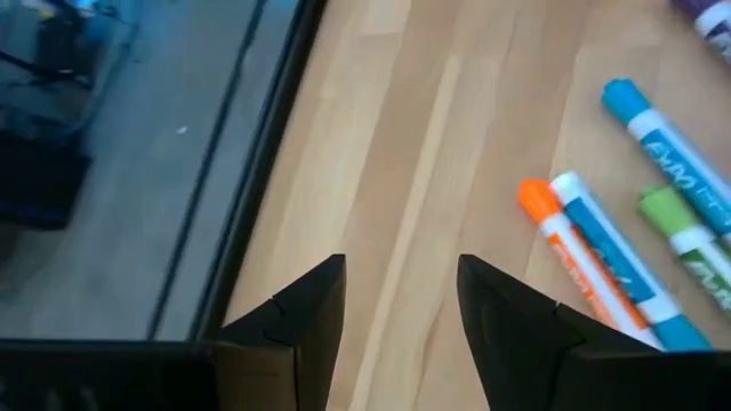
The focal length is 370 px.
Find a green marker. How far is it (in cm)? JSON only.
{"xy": [664, 207], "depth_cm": 19.9}
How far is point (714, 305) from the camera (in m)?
0.191
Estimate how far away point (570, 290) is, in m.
0.222
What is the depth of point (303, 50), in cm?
37.3
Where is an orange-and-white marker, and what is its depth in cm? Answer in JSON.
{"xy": [615, 312], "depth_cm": 19.6}
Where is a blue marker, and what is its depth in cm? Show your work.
Pixel: (674, 329)
Opposite edges: (616, 277), (640, 258)
Apparent size = sqrt((640 - 616)^2 + (277 - 258)^2) = 31 px
Actual size: about 1.6 cm
Depth = focal length * actual size / apparent size = 370 * 1.6 / 31 = 19.1 cm
